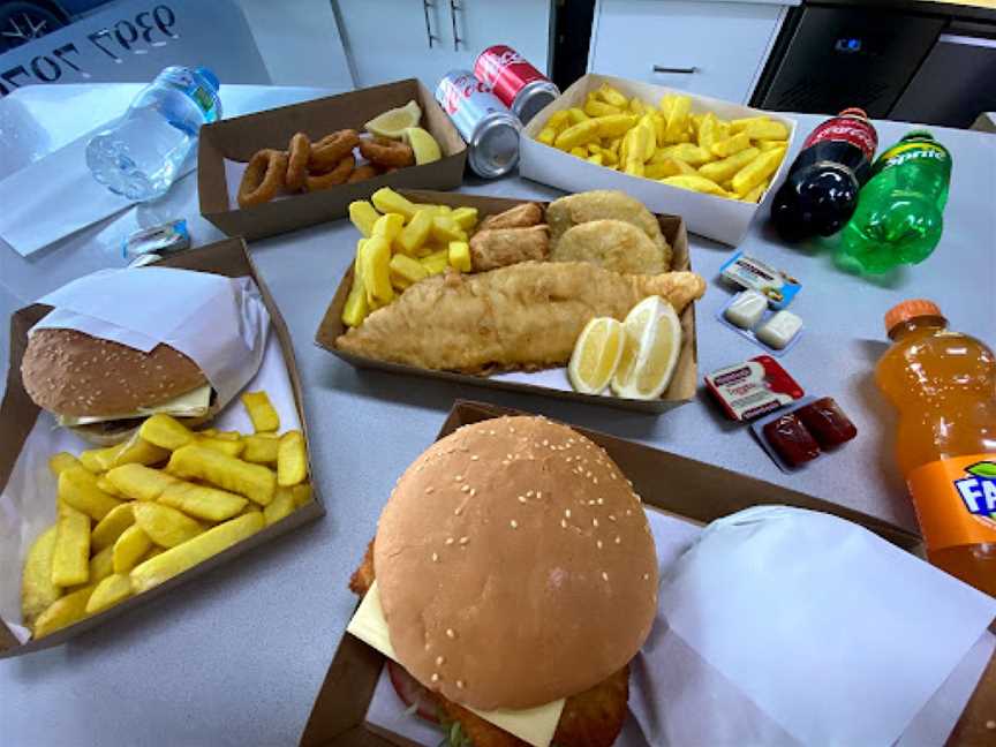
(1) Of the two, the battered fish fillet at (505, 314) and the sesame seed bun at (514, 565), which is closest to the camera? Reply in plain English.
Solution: When the battered fish fillet at (505, 314) and the sesame seed bun at (514, 565) are compared by distance to the camera, the closer is the sesame seed bun.
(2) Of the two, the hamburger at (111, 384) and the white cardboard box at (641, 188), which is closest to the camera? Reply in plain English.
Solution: When the hamburger at (111, 384) and the white cardboard box at (641, 188) are compared by distance to the camera, the closer is the hamburger.
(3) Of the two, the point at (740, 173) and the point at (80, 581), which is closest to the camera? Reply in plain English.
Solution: When the point at (740, 173) and the point at (80, 581) are compared by distance to the camera, the closer is the point at (80, 581).
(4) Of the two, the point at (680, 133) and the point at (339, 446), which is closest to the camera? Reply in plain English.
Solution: When the point at (680, 133) and the point at (339, 446) are compared by distance to the camera, the closer is the point at (339, 446).
